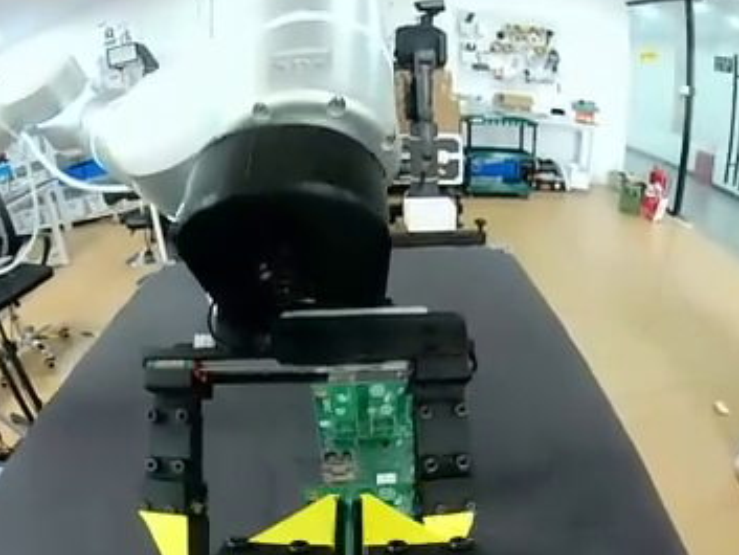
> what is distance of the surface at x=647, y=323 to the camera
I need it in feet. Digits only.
6.1
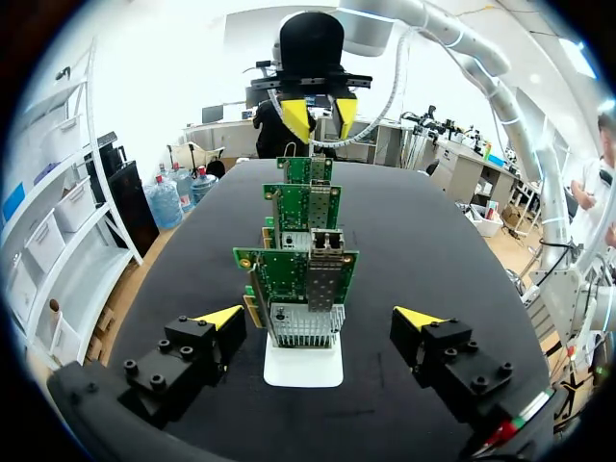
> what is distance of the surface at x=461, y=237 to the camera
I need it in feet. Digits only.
1.2
